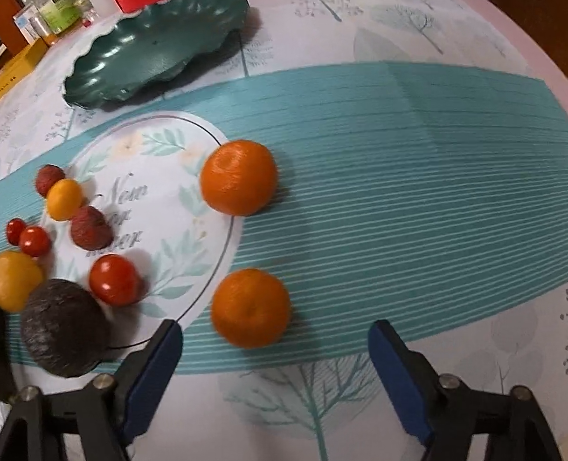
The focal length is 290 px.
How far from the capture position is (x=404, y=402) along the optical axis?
70 mm

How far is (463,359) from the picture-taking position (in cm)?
13.1

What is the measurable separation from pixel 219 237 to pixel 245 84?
5.55 inches

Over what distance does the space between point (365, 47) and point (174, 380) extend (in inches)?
12.62

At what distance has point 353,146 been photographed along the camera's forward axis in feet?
0.617

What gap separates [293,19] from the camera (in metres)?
0.262

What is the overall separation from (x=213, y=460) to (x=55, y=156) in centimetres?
31.5

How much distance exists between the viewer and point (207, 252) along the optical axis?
0.170 metres

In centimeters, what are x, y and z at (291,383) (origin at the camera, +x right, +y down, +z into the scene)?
(0.4, 8.3, 13.8)

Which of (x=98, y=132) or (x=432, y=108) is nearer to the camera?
(x=432, y=108)

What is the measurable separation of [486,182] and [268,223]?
0.162 meters

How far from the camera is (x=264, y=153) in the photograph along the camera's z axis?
153mm

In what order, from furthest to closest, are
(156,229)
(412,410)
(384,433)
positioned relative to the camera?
(156,229), (384,433), (412,410)

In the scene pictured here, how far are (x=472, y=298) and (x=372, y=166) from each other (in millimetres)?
108

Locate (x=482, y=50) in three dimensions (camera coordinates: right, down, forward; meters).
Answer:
(0.242, -0.224, 0.231)

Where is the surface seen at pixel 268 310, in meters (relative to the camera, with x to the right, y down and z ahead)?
(-0.007, 0.037, 0.127)

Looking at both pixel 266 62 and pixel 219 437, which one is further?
pixel 266 62

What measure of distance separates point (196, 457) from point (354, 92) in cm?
28.3

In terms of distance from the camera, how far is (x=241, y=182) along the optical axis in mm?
147

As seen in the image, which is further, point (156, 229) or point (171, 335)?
point (156, 229)

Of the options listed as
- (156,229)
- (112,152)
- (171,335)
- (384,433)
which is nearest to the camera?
(171,335)

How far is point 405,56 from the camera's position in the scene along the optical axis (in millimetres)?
224

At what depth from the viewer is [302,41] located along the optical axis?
241mm
